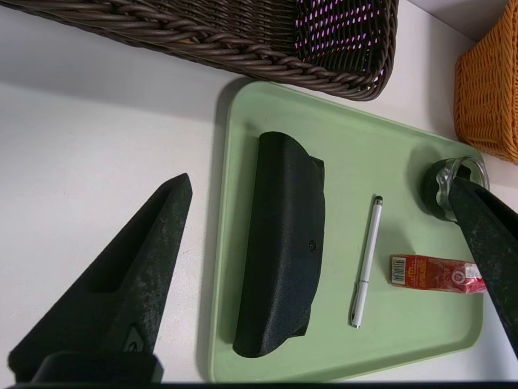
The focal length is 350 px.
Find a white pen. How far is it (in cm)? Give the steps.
Pixel: (363, 284)
Endpoints: (354, 327), (380, 196)
Size in pixels = √((380 - 354)² + (327 - 196)²) = 134 px
Physical size ≈ 13.8 cm
Depth = focal length × physical size / size in pixels = 350 × 13.8 / 134 = 36.0 cm
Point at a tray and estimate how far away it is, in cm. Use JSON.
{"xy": [420, 323], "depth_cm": 41.1}
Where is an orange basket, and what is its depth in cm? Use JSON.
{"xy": [502, 104], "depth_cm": 39.0}
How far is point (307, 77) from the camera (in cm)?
21.9
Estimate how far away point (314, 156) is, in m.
0.34
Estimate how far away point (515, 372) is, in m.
0.52
